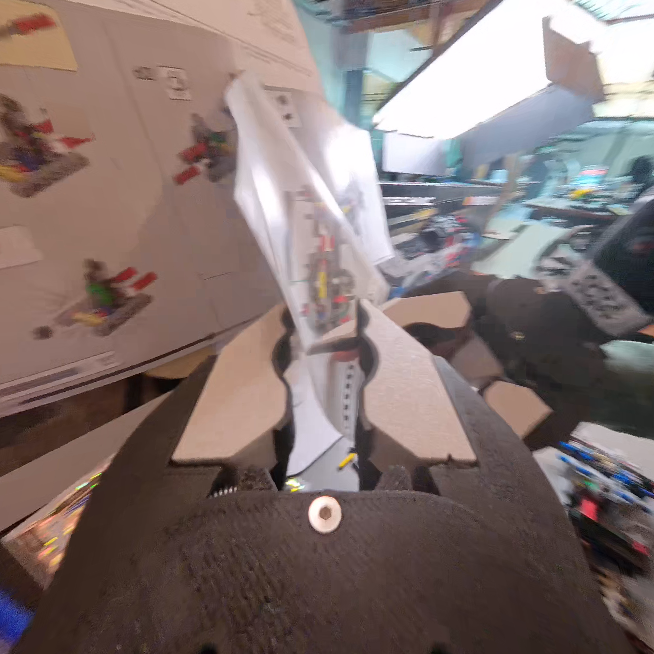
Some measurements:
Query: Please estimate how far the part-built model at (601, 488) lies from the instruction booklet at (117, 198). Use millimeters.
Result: roughly 512 mm
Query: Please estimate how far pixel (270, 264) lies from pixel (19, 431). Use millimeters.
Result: roughly 1657 mm
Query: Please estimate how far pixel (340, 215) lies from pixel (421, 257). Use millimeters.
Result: roughly 502 mm
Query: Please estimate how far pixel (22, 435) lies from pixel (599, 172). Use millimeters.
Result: roughly 6299 mm
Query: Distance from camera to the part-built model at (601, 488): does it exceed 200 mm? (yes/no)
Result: yes
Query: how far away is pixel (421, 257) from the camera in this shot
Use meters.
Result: roughly 0.585 m
